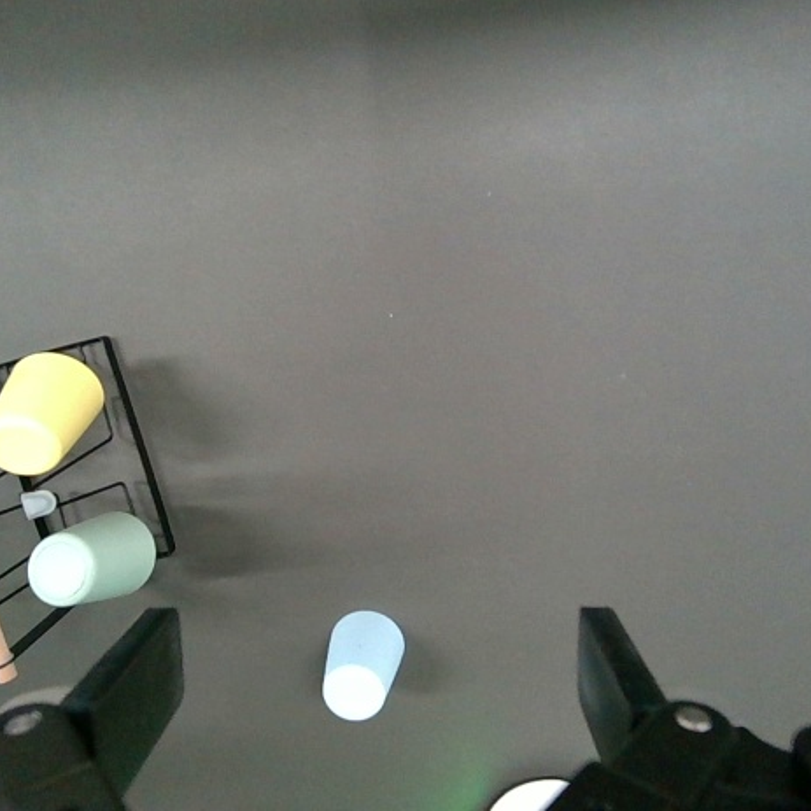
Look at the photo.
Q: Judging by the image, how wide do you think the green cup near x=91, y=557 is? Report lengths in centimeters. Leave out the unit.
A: 6.4
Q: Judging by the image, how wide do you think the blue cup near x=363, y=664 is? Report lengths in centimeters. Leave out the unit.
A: 6.8
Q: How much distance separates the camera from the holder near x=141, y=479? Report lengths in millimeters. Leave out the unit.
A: 677
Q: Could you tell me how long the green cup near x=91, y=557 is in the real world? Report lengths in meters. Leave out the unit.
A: 0.103
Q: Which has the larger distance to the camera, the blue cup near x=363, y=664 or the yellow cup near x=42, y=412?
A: blue cup
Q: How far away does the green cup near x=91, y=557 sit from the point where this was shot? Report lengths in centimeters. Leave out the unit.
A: 53.5
